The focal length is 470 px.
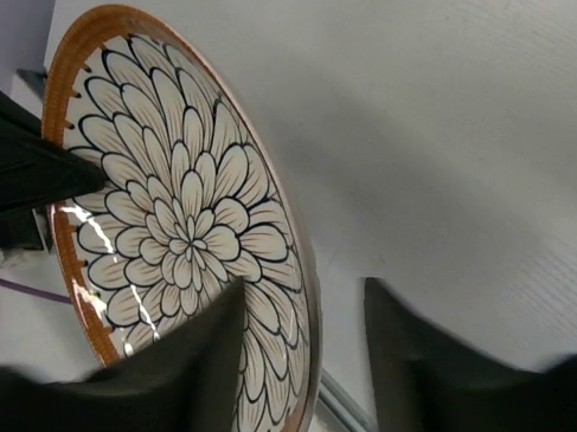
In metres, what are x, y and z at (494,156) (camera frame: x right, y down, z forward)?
(0.131, -0.038, 0.289)

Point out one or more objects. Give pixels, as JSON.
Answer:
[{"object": "plate", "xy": [179, 224]}]

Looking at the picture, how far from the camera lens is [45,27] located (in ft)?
2.200

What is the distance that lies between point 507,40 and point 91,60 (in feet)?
0.767

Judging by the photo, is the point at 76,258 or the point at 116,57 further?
the point at 76,258

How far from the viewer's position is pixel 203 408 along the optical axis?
7.9cm

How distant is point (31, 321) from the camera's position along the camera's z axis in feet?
2.530

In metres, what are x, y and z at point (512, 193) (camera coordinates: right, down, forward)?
(0.140, -0.014, 0.285)

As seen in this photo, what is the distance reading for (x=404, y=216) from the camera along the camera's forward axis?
334mm

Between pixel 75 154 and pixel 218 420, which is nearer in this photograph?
pixel 218 420

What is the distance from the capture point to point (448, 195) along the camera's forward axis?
311mm

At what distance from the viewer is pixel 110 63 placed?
0.204m

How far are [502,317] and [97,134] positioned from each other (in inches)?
10.48

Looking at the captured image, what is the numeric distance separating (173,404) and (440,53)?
0.299m

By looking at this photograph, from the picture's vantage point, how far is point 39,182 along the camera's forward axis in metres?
0.248

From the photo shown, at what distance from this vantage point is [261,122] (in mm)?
411

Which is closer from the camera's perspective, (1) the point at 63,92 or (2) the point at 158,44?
(2) the point at 158,44

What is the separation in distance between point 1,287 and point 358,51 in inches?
30.91
